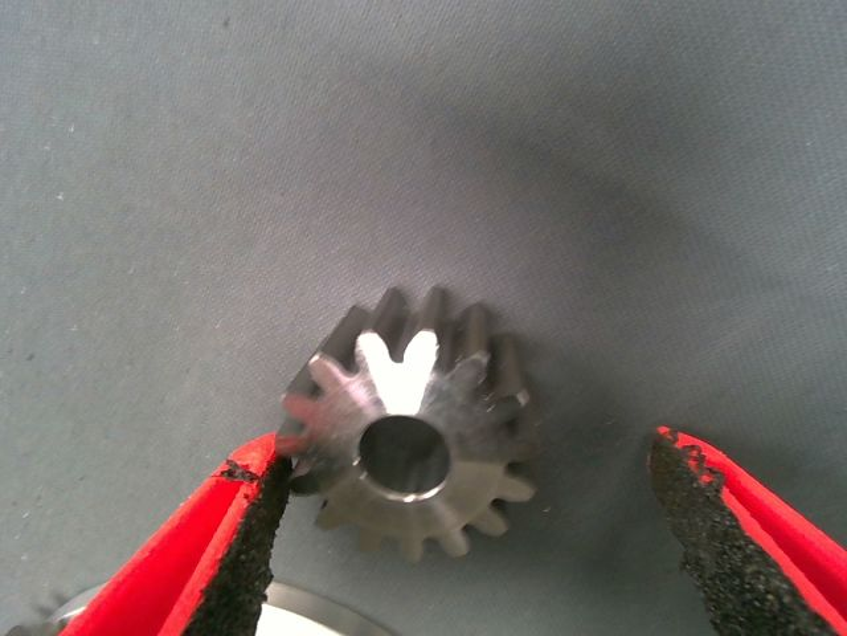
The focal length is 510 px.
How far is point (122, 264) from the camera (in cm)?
9.8
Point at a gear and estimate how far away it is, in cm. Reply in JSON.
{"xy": [410, 440], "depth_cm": 8.9}
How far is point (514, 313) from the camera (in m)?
0.094
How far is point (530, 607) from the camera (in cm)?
11.7
